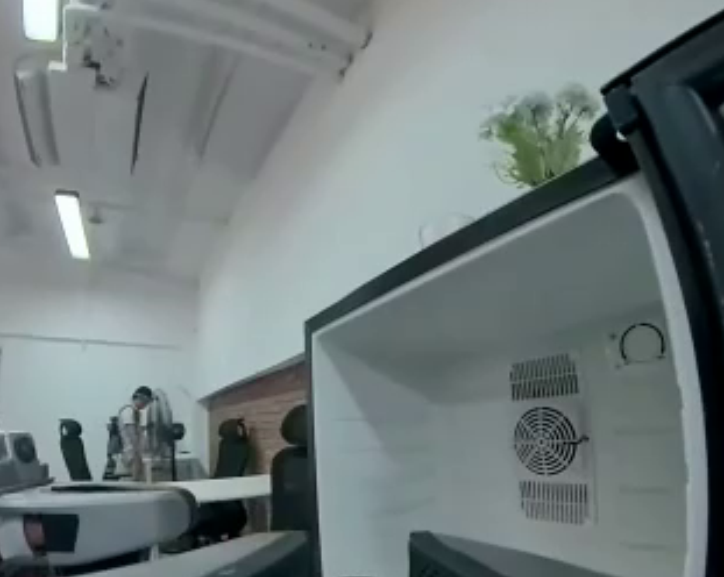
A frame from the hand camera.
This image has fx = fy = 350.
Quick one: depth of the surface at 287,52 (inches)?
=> Close to 66.4 in.
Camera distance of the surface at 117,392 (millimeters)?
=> 3749 mm from the camera.
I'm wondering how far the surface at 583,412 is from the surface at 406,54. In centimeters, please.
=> About 147.0 cm, straight-line.
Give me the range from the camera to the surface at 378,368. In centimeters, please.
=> Its depth is about 47.4 cm.
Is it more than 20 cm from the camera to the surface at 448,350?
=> Yes
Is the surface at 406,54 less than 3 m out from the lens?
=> Yes
